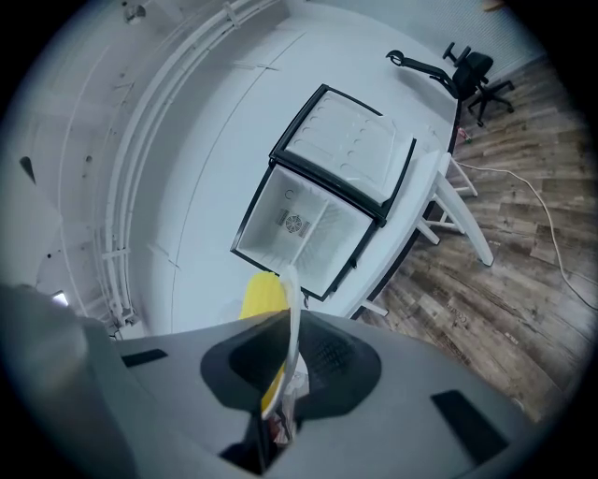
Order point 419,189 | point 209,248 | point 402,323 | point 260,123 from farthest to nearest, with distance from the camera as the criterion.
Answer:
point 209,248, point 260,123, point 402,323, point 419,189

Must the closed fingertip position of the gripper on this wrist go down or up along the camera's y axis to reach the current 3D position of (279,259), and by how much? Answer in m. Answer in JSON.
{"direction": "down", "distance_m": 0.044}

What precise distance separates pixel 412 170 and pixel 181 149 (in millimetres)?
1976

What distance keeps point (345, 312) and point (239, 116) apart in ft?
5.493

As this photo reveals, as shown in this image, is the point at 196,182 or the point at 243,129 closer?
the point at 243,129

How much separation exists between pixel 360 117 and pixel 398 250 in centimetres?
50.9

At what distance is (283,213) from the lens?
2.370 ft

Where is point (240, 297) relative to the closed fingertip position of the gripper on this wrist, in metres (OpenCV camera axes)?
(-0.565, 0.548, 1.268)

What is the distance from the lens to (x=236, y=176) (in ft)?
3.738

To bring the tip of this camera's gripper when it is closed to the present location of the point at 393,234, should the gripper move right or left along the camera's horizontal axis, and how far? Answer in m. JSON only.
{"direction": "right", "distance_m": 0.323}

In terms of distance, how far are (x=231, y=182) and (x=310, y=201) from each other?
85.5 cm

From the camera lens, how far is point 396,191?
416 millimetres

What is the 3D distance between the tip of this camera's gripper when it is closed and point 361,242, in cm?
48.1

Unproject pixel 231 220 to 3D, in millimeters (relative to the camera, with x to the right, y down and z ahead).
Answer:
(-583, -177, 1222)

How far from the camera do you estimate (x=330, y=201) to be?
575 mm

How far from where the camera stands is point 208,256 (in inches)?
52.23

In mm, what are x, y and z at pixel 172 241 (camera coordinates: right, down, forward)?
(-1448, 24, 1363)

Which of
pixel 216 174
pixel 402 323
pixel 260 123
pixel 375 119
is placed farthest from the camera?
pixel 216 174

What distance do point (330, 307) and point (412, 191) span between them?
1.754 ft

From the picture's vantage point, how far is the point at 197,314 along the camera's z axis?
1.535 m

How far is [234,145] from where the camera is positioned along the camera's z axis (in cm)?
108.7

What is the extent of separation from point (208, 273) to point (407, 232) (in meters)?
1.666

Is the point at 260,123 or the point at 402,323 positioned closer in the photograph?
the point at 402,323

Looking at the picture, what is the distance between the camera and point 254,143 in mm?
1069

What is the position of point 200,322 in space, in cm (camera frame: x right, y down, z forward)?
(-129.5, 113.0, 156.3)

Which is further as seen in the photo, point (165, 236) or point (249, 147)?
point (165, 236)

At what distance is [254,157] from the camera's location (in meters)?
1.094
